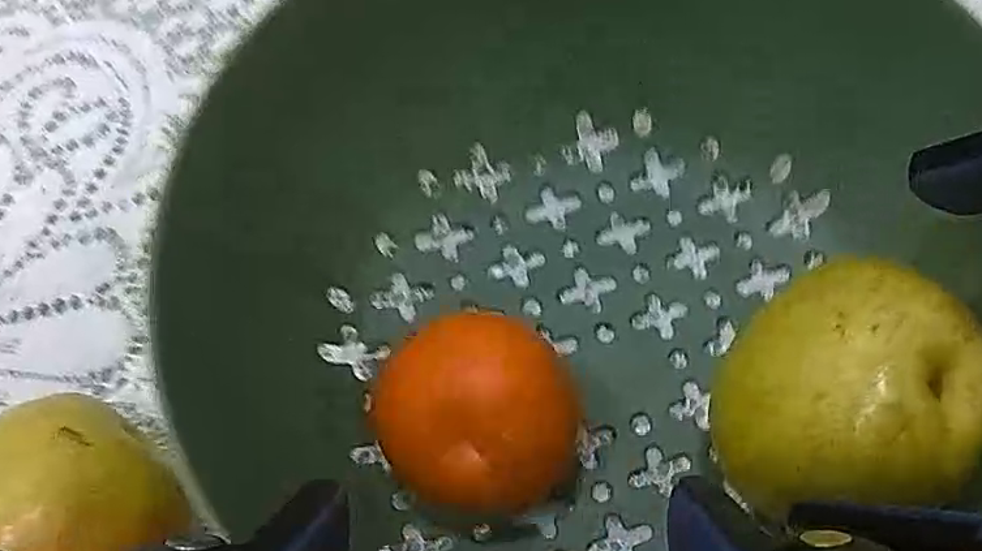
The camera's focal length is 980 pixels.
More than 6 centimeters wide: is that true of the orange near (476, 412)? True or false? false
